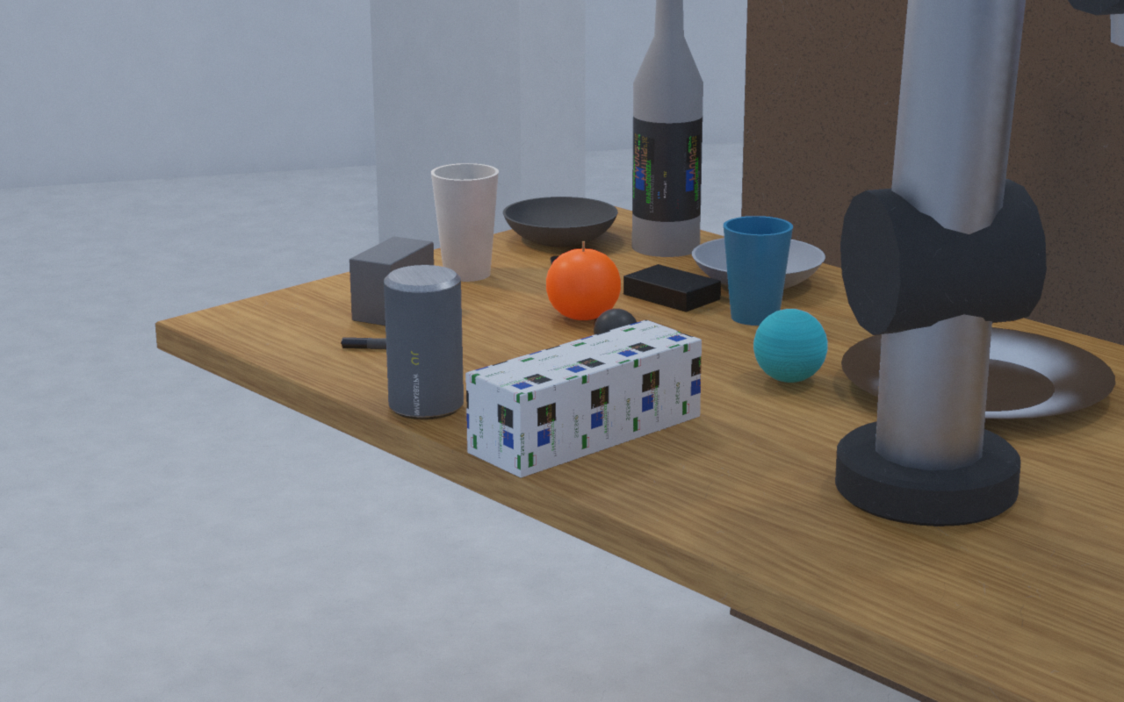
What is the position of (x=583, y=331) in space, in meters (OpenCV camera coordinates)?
(0.021, -0.019, 1.879)

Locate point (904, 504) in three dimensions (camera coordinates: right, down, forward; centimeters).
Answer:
(25.8, 11.6, 145.0)

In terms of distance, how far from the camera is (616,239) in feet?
7.140

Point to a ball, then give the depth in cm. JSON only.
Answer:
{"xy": [790, 345], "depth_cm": 170.5}

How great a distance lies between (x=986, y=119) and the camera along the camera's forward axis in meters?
1.369

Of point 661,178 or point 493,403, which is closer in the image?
point 493,403

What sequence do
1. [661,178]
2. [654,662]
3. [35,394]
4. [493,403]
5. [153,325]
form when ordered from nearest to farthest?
[493,403], [661,178], [654,662], [35,394], [153,325]

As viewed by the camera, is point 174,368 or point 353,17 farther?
point 353,17

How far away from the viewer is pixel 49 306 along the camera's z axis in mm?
4012

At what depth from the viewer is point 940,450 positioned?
57.55 inches

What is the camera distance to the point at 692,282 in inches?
76.91

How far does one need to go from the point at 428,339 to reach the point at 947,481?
0.457 metres

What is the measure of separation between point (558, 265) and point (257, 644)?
3.223 feet

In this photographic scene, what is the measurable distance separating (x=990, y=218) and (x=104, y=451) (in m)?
2.183

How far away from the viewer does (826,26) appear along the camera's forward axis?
7.653 feet

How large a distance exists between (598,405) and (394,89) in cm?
242.9

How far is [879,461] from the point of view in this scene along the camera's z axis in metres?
1.484

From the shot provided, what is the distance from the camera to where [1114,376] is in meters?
1.706
